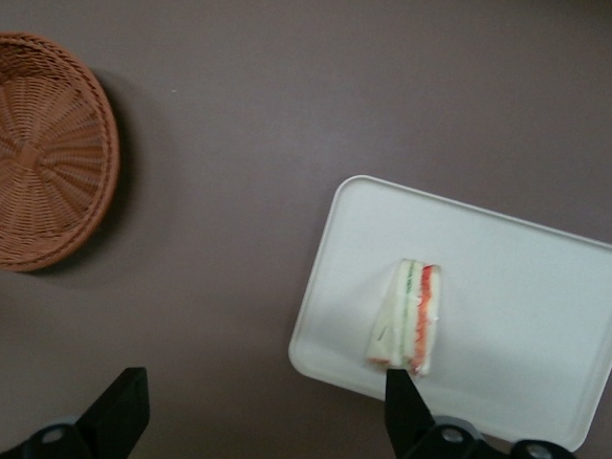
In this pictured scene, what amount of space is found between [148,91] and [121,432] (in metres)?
0.50

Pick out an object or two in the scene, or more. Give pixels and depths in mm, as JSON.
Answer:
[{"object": "tray", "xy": [528, 301], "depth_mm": 496}, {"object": "basket", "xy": [30, 149], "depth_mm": 534}, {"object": "sandwich", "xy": [408, 317], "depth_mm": 454}]

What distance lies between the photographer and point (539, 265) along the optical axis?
0.49m

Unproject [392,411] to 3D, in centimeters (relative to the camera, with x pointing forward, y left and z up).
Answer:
(13.5, -2.9, -6.2)

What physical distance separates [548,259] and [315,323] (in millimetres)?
295

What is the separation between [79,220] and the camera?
534 mm

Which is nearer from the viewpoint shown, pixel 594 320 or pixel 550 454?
pixel 550 454

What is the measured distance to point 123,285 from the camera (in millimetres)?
544

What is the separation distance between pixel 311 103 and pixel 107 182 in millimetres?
269

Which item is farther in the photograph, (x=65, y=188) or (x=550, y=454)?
(x=65, y=188)

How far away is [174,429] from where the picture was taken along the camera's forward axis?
1.780 feet

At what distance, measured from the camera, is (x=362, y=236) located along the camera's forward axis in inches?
20.21

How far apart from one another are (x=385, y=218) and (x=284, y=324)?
0.615 ft

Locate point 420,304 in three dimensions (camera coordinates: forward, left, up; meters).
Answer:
(0.463, -0.131, -0.086)

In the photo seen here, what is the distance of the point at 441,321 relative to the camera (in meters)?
0.51

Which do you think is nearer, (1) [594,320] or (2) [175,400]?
(1) [594,320]

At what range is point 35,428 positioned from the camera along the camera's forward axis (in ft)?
1.84

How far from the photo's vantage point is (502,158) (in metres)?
0.50
